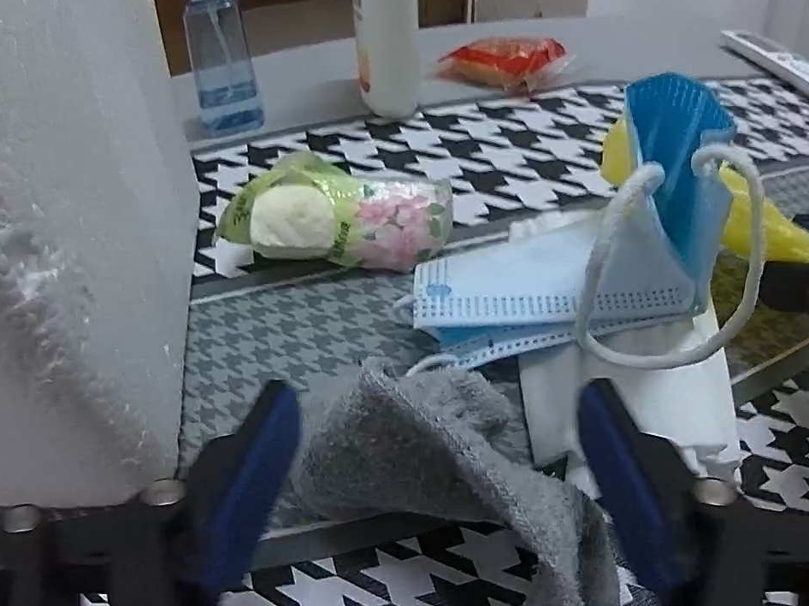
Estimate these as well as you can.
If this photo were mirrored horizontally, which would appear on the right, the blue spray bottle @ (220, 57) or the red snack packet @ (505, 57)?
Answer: the blue spray bottle
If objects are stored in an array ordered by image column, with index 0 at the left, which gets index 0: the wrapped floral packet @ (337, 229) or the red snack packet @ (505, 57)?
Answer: the wrapped floral packet
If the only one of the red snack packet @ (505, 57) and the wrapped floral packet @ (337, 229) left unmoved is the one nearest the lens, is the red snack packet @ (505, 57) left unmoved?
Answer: no
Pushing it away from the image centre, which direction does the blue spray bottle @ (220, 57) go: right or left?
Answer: left
